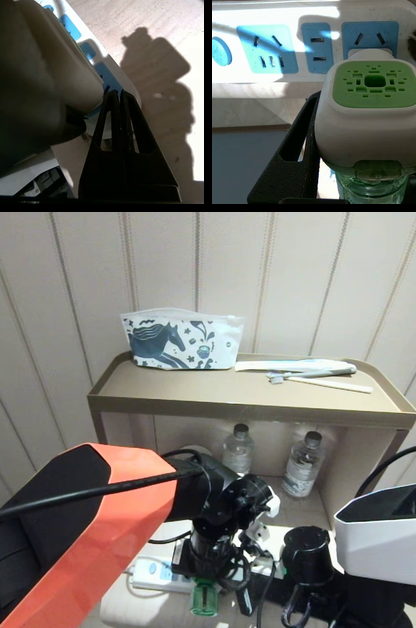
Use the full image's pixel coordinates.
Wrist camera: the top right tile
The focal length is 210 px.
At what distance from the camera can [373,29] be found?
0.143 m

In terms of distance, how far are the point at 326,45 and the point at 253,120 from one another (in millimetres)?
1269

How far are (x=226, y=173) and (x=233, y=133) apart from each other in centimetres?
28.2

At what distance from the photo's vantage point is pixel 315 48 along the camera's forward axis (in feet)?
0.525

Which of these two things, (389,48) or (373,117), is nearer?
(373,117)

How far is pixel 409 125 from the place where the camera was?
71 mm

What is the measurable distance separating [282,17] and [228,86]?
9.3 centimetres

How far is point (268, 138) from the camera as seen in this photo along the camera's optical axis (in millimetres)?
1286

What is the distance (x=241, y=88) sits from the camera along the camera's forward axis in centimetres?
21.0

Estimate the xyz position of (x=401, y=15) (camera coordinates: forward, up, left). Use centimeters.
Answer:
(13.5, 5.8, -5.8)

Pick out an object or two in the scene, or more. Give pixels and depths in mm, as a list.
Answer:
- power strip (286,44): 163 mm

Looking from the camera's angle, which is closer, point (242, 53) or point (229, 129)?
point (242, 53)

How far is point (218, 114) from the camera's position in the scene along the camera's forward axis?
4.551 ft

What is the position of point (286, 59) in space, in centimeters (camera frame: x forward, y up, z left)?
(17.1, 3.3, 2.1)

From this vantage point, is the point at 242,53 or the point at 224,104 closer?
the point at 242,53

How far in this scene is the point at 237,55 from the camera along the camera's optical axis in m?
0.177

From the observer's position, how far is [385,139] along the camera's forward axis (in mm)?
73

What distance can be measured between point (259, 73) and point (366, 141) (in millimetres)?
131
